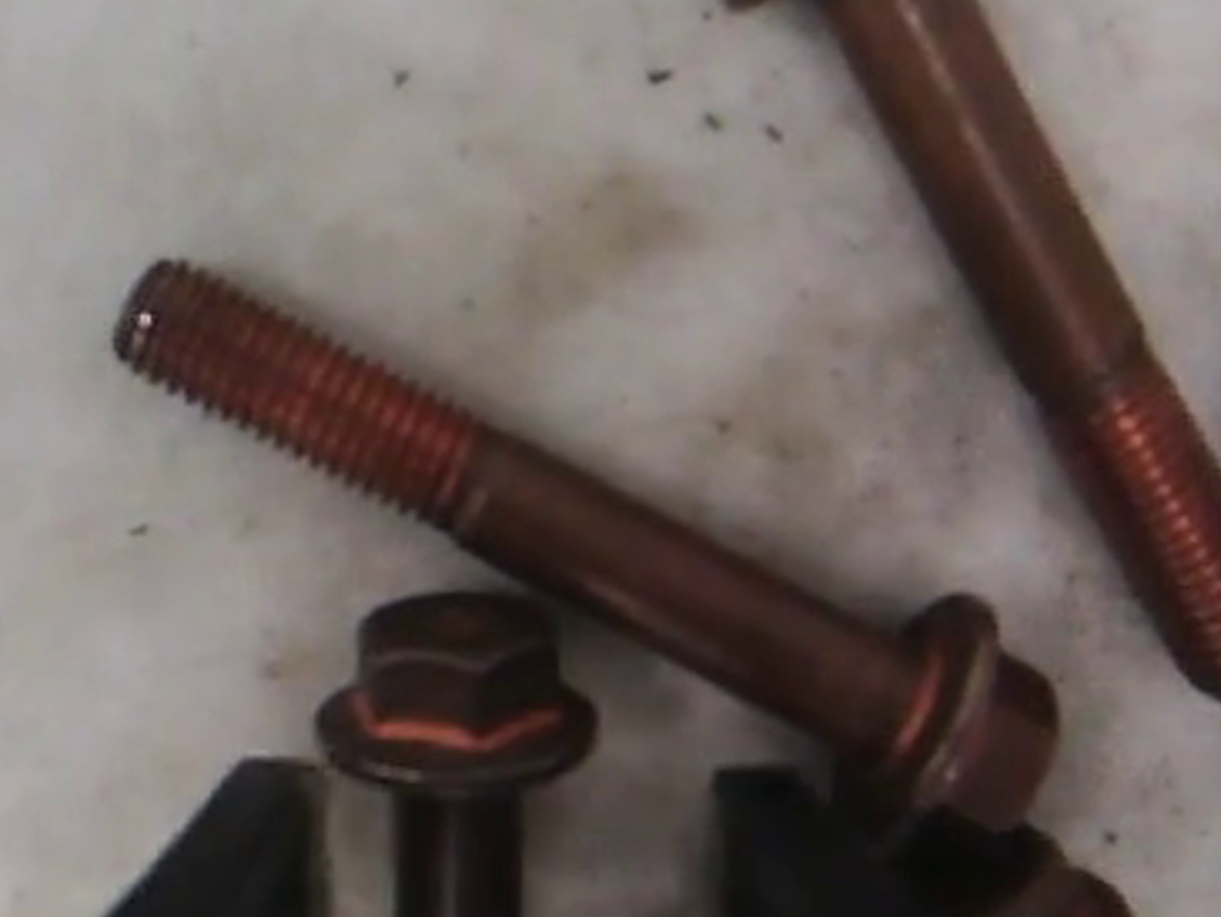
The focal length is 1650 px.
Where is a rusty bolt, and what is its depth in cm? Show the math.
Pixel: (934, 717)
Edges: (132, 367), (1049, 758)
Span in the image = √((1049 - 132)² + (758 - 367)²) = 997 px
Physical span ≈ 7.1 cm
Depth = focal length × physical span / span in the image = 1650 × 7.1 / 997 = 11.8 cm
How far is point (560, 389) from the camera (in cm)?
12.7
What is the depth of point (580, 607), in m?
0.122
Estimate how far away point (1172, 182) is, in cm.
12.7
